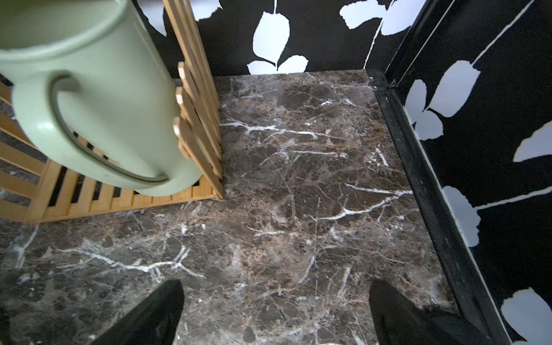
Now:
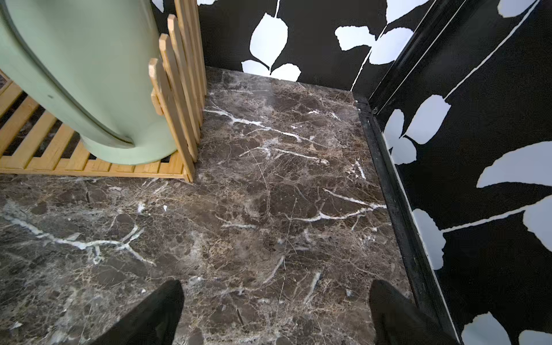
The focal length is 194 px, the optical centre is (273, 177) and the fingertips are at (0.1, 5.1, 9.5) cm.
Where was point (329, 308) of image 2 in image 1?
[362, 298]
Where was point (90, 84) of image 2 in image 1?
[127, 144]
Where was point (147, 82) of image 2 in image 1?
[173, 137]
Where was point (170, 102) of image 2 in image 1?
[193, 143]
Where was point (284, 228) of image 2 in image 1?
[311, 229]
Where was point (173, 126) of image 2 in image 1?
[198, 161]
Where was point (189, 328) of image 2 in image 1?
[241, 327]
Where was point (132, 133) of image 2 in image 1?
[165, 170]
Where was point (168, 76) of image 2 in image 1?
[188, 121]
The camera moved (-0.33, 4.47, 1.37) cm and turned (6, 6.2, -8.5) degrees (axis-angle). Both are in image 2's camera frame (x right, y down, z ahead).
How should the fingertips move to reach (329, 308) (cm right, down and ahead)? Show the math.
Same point in image 1: (362, 298)
Lens distortion: small
Corrected for the turn = (362, 298) rotated by (-6, -6.2, 8.5) degrees = (323, 334)
Parallax in y = 334 - 308 = 26 px
Pixels from centre = 334 - 177 = 157 px
Depth = (focal length × move down - pixels from centre × move ahead) / parallax = (194 × 4.47 - 157 × 1.37) / 26 = (867.18 - 215.09) / 26 = 652.09 / 26 = 25.1 cm
Right of the camera ≈ 7.3 cm
Down from the camera ≈ 15.8 cm
From the fingertips = (right, down, depth) - fingertips = (7.3, 15.8, 25.1) - (0.1, 5.1, 9.5) = (7.2, 10.7, 15.6) cm
If I closed now, would that point be between the fingertips? no
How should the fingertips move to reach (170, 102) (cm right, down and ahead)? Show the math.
Same point in image 1: (193, 143)
Lens distortion: small
Corrected for the turn = (193, 143) rotated by (-6, -6.2, 8.5) degrees = (174, 149)
Parallax in y = 149 - 102 = 47 px
Pixels from centre = 149 - 177 = -28 px
Depth = (focal length × move down - pixels from centre × move ahead) / parallax = (194 × 4.47 - (-28) × 1.37) / 47 = (867.18 - (-38.36)) / 47 = 905.54 / 47 = 19.3 cm
Right of the camera ≈ -10.3 cm
Down from the camera ≈ -7.0 cm
From the fingertips = (right, down, depth) - fingertips = (-10.3, -7.0, 19.3) - (0.1, 5.1, 9.5) = (-10.4, -12.1, 9.8) cm
If I closed now, would that point be between the fingertips? no
